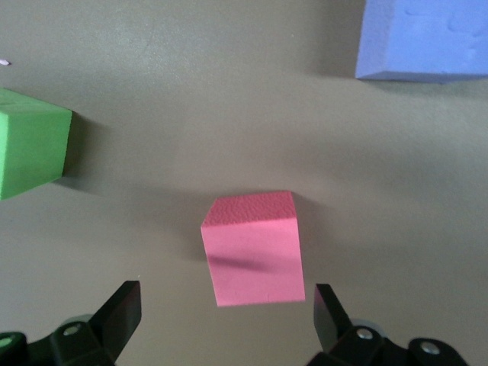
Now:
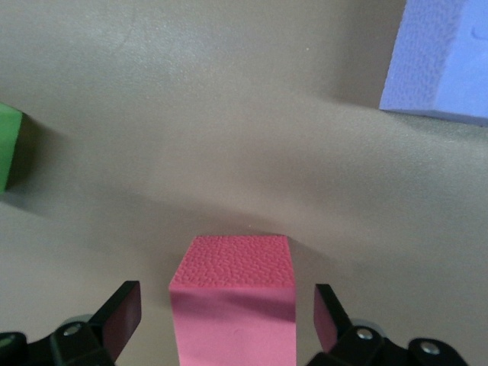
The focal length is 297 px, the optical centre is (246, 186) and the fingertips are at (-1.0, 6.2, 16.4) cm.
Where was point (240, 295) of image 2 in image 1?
[255, 228]
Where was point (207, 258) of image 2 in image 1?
[227, 209]
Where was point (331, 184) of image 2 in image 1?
[323, 144]
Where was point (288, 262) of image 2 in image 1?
[291, 205]
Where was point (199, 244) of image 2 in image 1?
[220, 202]
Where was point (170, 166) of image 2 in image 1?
[191, 142]
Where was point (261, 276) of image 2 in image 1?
[270, 215]
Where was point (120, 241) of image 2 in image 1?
[156, 209]
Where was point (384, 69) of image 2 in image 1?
[356, 45]
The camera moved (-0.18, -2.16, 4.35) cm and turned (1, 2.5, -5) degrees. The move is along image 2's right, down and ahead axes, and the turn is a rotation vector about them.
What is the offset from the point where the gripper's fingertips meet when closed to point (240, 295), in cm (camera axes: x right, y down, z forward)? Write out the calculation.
Same point in image 1: (255, 228)
Lens distortion: small
Corrected for the turn = (255, 228) rotated by (-1, -2.5, 5) degrees = (238, 233)
Disparity in y = 233 - 295 = -62 px
Pixels from centre = 233 - 186 = 47 px
Depth = (focal length · move down - pixels from centre · move ahead) / disparity = (297 · (-2.16) - 47 · 4.35) / (-62) = (-641.52 - 204.45) / (-62) = -845.97 / (-62) = 13.6 cm
Right of the camera = (x - centre x) · depth / focal length = (240 - 246) · 13.6 / 297 = -0.3 cm
Down from the camera = (y - centre y) · depth / focal length = (295 - 186) · 13.6 / 297 = 5.0 cm
Offset = (right, down, depth) - fingertips = (-0.3, 5.0, 13.6) - (-1.0, 6.2, 16.4) = (0.7, -1.2, -2.8) cm
Would closing now pinch that exact spot? maybe
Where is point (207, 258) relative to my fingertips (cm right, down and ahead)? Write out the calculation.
Same point in image 1: (227, 209)
Lens distortion: small
Corrected for the turn = (227, 209) rotated by (-1, -2.5, 5) degrees = (212, 212)
Disparity in y = 212 - 258 = -46 px
Pixels from centre = 212 - 186 = 26 px
Depth = (focal length · move down - pixels from centre · move ahead) / disparity = (297 · (-2.16) - 26 · 4.35) / (-46) = (-641.52 - 113.1) / (-46) = -754.62 / (-46) = 16.4 cm
Right of the camera = (x - centre x) · depth / focal length = (207 - 246) · 16.4 / 297 = -2.2 cm
Down from the camera = (y - centre y) · depth / focal length = (258 - 186) · 16.4 / 297 = 4.0 cm
Offset = (right, down, depth) - fingertips = (-2.2, 4.0, 16.4) - (-1.0, 6.2, 16.4) = (-1.2, -2.2, 0.0) cm
Would closing now pinch that exact spot? no
